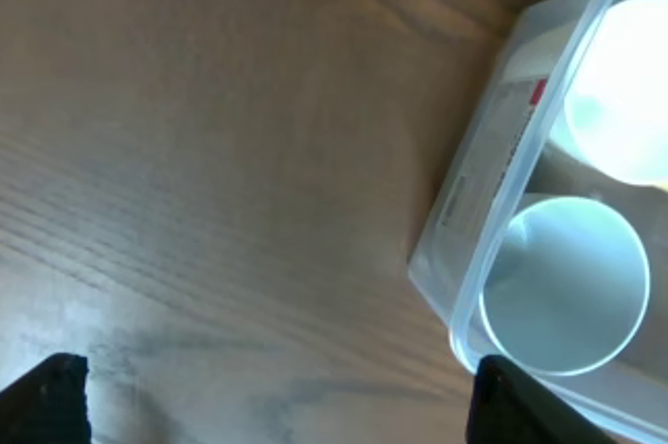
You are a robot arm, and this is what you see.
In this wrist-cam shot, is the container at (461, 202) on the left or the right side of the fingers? Right, judging by the image.
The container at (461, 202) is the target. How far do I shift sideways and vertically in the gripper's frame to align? Move 9.3 centimeters right and 9.2 centimeters down.
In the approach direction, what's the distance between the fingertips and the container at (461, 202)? About 21.1 centimeters along the axis.
